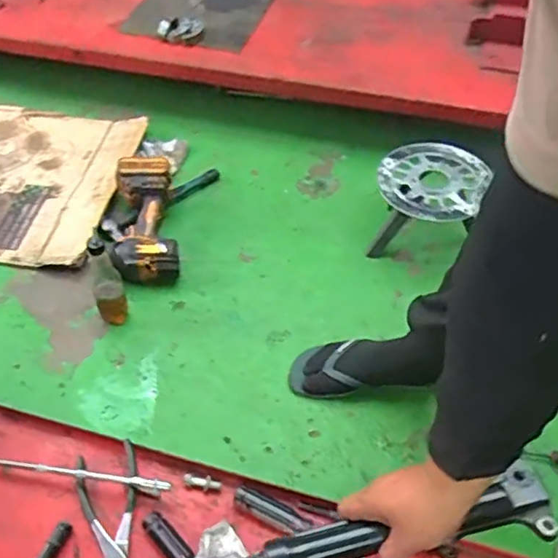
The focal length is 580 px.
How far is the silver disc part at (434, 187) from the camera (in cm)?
111.2
